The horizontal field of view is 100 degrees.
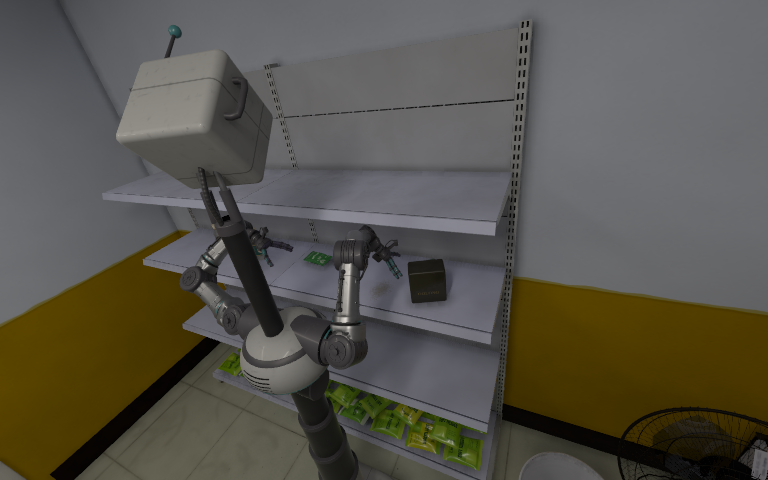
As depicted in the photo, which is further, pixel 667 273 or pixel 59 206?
pixel 59 206

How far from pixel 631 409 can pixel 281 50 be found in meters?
2.176

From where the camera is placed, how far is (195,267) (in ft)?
3.454

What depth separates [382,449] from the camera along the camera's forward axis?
1.830 metres

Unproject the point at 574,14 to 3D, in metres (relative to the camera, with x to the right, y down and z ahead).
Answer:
(0.519, -0.614, 0.877)

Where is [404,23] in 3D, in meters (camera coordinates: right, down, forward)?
(0.067, -0.711, 1.059)

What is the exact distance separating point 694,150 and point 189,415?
9.596 ft

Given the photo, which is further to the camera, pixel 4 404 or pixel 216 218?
pixel 4 404

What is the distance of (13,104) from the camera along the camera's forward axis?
5.106 feet

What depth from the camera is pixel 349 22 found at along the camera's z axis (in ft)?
3.701

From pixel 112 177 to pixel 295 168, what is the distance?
1.309 metres

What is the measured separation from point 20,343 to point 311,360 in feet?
6.275

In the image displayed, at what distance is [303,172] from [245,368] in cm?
88.7

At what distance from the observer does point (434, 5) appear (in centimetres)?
99.9

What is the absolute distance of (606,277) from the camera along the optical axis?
1208 mm

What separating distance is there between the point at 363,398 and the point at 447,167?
145.4cm

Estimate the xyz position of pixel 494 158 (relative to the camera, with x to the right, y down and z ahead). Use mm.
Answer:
(377, -278, 1101)

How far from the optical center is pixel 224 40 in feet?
4.506

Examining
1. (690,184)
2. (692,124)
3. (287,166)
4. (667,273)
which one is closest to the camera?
(692,124)

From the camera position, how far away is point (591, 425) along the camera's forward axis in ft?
5.322

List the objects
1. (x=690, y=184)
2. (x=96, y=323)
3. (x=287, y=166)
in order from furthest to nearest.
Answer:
1. (x=96, y=323)
2. (x=287, y=166)
3. (x=690, y=184)

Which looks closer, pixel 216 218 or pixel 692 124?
pixel 216 218

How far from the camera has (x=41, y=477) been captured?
1790 millimetres
